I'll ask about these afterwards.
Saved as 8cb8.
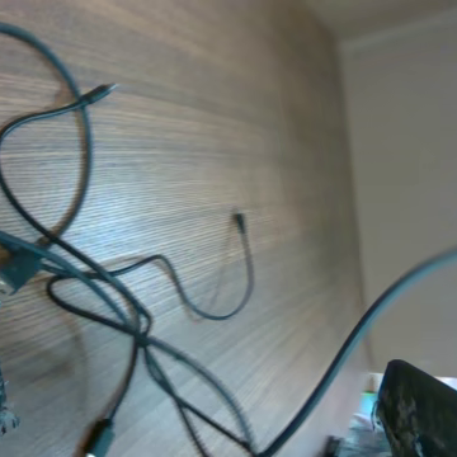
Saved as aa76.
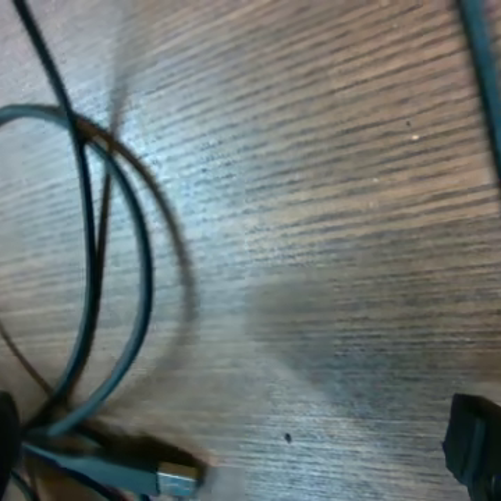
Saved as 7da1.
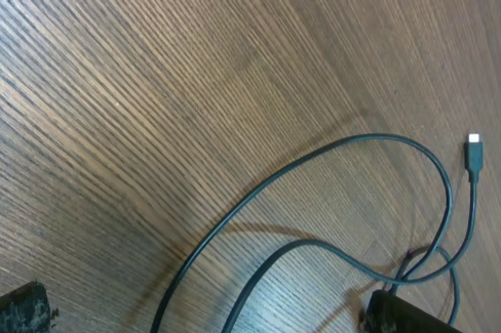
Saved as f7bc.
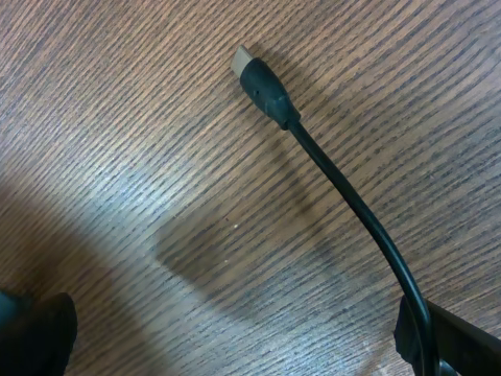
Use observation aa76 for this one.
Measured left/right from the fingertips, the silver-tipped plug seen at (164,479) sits 2.6 centimeters to the left.
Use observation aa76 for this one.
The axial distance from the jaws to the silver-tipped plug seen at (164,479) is 3.6 centimeters.
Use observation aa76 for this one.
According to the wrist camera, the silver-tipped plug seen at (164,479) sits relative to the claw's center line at 6.5 centimeters down.
